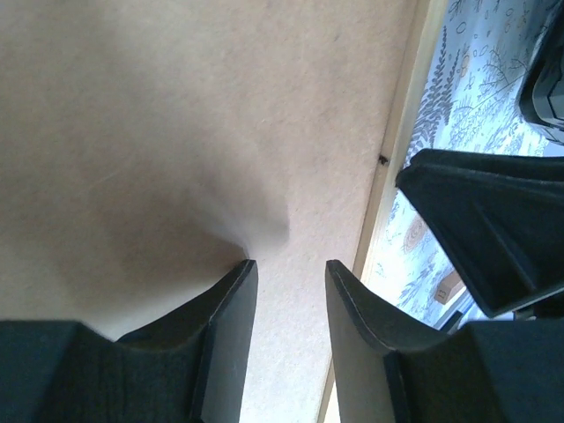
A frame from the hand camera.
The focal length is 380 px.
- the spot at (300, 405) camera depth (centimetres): 26
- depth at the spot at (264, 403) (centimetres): 22
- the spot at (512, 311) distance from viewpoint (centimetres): 17
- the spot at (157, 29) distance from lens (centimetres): 10
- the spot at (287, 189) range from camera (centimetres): 16
